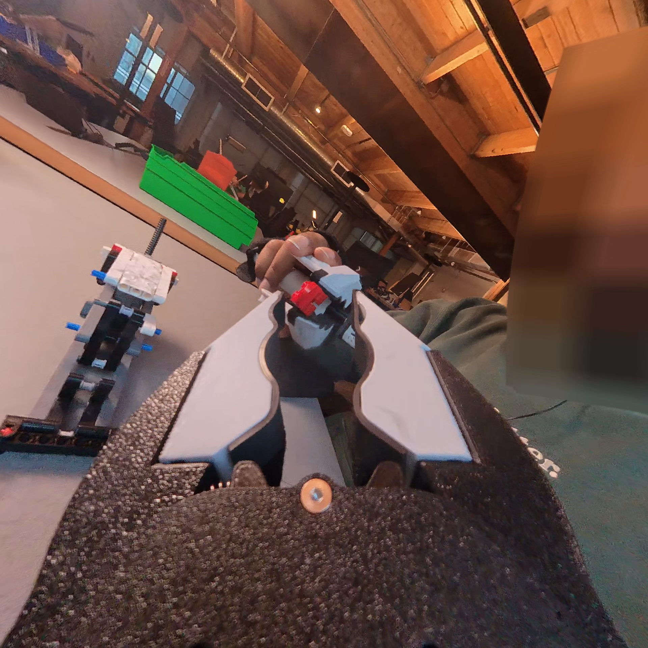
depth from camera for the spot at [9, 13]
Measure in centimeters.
201.1 centimeters

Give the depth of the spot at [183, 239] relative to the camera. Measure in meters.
0.616 meters

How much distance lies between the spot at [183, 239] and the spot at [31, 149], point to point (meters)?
0.274 meters

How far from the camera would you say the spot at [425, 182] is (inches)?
170.2 inches

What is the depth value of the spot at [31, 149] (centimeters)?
49.3 centimeters

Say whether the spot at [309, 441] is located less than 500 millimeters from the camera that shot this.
yes

